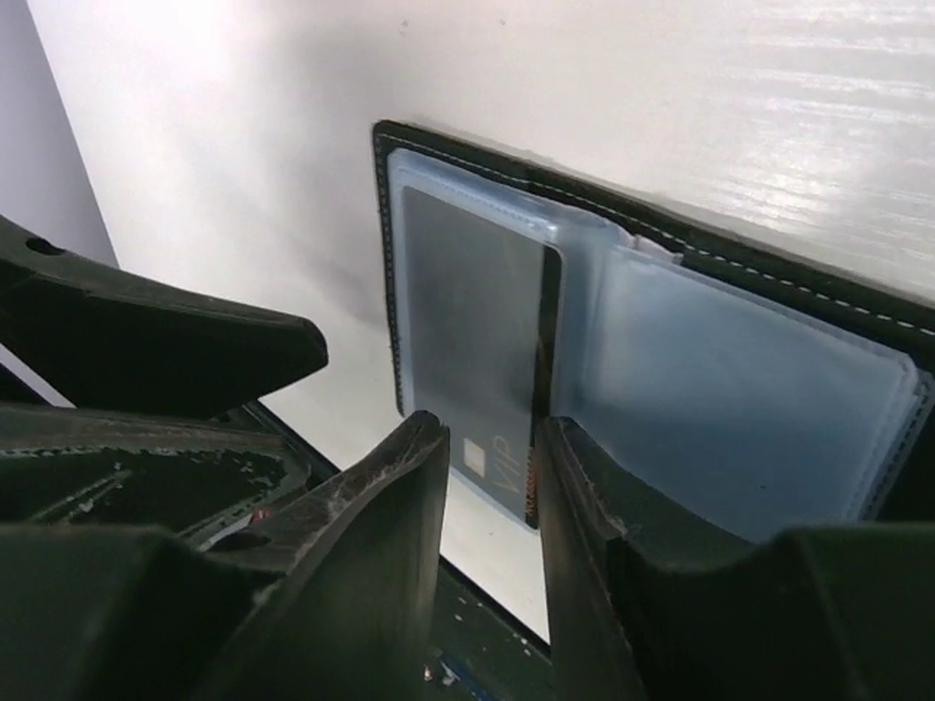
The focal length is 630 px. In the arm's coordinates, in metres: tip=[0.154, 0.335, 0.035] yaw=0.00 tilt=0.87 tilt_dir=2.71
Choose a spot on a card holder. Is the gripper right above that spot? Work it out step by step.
Card holder: at (795, 397)
Spot straight below the gripper: (528, 403)
Gap right in the picture ≈ 0.059 m
Gap up in the picture ≈ 0.032 m
Picture right, in the arm's axes = (cos(yaw), sin(yaw)) = (cos(0.00), sin(0.00)) = (1.000, 0.000)
Picture up, in the arm's axes = (-sin(yaw), cos(yaw)) = (0.000, 1.000)
Move = gap right × picture right + gap up × picture up = 0.059 × (1.000, 0.000) + 0.032 × (0.000, 1.000) = (0.059, 0.032) m
Target = tip + move = (0.154, 0.335) + (0.059, 0.032) = (0.213, 0.367) m
Distance to move = √(0.059² + 0.032²) = 0.067 m
Lined up (within 0.02 m)? 0.067 ≥ 0.02, so no
